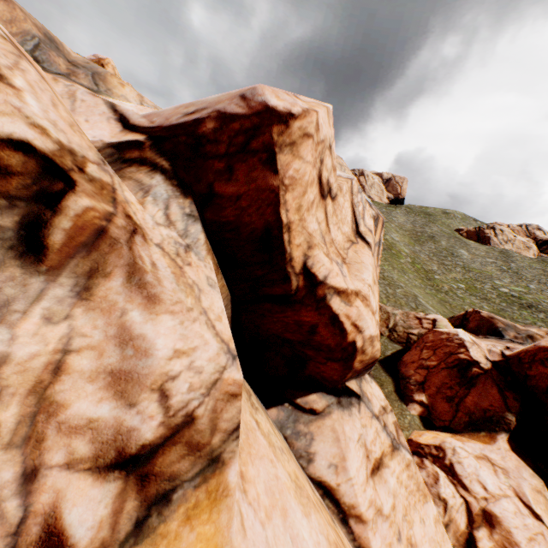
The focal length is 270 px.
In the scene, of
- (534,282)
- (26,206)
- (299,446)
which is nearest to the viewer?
(26,206)

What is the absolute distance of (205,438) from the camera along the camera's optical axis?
4.26 metres

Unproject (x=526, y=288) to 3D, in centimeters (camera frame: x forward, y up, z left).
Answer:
(4191, -229, -3857)

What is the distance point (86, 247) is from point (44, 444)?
7.95ft

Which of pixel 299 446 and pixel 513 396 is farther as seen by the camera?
pixel 513 396

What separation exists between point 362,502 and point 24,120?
10771mm

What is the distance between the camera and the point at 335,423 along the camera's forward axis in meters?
8.26

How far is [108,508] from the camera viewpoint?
3.45 meters

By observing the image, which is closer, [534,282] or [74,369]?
[74,369]

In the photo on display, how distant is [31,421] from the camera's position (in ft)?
10.4

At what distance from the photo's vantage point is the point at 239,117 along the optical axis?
5777mm

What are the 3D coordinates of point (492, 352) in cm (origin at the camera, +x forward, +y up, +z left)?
(1820, -520, -1453)

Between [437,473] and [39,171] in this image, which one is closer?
[39,171]

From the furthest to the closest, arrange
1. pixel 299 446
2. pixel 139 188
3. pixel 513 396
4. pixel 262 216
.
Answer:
pixel 513 396 → pixel 299 446 → pixel 262 216 → pixel 139 188

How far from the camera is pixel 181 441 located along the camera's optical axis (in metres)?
4.09

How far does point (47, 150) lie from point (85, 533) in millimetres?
4717

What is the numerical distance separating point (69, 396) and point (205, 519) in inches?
99.7

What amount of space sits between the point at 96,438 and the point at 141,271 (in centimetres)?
226

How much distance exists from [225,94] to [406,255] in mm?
48183

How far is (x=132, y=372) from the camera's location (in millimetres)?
3893

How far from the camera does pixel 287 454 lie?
657 cm

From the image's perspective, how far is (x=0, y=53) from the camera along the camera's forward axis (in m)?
3.76

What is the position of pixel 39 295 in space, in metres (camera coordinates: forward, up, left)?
(3.45, -0.28, 2.95)
